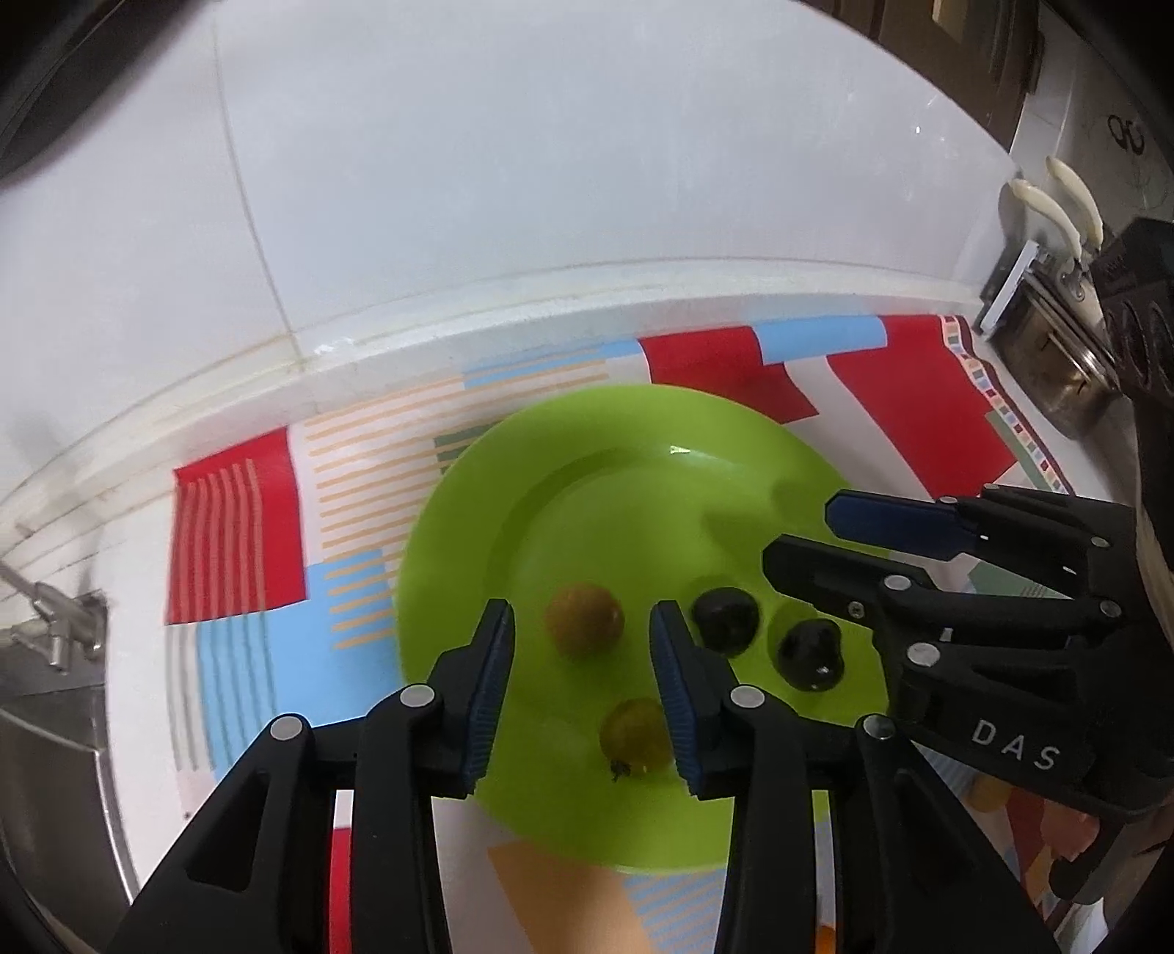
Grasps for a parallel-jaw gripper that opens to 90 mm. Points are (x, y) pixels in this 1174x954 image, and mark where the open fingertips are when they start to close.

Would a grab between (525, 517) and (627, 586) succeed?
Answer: No

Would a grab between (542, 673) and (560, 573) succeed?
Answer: Yes

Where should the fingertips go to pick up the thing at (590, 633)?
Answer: [[522, 600], [644, 650]]

